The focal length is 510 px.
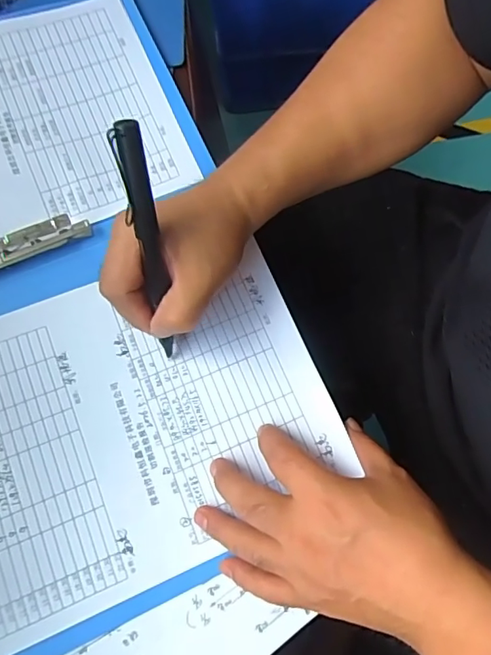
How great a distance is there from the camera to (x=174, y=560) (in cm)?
32.8

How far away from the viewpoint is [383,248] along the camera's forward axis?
0.468 metres

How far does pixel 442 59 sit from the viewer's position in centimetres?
31.3

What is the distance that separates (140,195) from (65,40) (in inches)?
10.29

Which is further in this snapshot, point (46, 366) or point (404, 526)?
point (46, 366)

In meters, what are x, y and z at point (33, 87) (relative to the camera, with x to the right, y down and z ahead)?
(-0.178, -0.202, 0.439)

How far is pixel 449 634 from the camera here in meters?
0.238

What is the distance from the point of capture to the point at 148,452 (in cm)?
35.1

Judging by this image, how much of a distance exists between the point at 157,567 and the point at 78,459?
8.8cm

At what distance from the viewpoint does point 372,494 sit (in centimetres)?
27.3

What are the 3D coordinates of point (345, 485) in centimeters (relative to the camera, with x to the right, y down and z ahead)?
(5.6, 8.8, 27.8)

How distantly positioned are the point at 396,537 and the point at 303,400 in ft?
0.380

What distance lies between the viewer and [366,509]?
26.9 cm

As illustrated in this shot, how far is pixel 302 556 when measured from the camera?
0.279 metres

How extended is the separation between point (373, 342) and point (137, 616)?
0.899ft

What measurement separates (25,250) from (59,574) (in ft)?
0.753

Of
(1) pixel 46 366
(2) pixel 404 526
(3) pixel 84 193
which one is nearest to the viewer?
(2) pixel 404 526

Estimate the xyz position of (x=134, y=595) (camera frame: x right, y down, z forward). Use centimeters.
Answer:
(-6.8, 16.7, 32.2)

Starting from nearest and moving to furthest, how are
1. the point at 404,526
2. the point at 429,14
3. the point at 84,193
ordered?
the point at 404,526 < the point at 429,14 < the point at 84,193

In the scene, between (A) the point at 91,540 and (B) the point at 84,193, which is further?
(B) the point at 84,193

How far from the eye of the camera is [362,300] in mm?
459

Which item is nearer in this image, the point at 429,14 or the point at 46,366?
the point at 429,14

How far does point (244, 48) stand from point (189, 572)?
1.006m
